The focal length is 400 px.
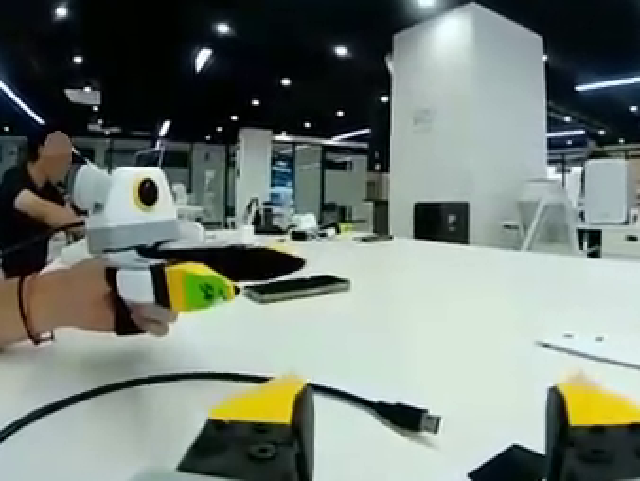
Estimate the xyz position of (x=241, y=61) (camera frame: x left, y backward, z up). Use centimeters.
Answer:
(109.5, -462.5, 218.7)

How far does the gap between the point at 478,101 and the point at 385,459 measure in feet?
9.758

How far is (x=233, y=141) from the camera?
5967 mm

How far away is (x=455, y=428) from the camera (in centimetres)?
23.5

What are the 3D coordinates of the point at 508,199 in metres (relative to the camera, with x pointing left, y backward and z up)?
(-1.474, -2.870, 0.308)

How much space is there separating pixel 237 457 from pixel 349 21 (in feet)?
13.604

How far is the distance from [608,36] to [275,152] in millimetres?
4526

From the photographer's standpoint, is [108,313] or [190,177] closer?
[108,313]

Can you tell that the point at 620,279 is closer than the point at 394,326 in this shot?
No

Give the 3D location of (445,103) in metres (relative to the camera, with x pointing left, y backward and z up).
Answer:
(-0.973, -2.903, 1.091)

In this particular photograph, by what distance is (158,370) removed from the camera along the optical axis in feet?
1.098

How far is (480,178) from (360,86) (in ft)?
9.697

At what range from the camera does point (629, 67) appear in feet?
10.962

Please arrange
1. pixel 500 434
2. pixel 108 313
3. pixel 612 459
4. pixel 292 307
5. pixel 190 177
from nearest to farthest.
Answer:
pixel 612 459
pixel 500 434
pixel 108 313
pixel 292 307
pixel 190 177

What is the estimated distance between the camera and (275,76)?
16.552ft

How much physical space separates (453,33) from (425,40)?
13.37 inches

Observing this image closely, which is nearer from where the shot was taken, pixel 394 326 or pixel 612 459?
pixel 612 459

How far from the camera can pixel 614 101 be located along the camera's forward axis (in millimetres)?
4118

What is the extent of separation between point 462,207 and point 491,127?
2.307 ft

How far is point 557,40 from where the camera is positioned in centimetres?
327.5

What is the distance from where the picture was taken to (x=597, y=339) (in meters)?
0.326

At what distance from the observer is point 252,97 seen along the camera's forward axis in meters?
5.624

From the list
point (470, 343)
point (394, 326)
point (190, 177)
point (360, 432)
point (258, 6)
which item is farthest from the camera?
point (190, 177)
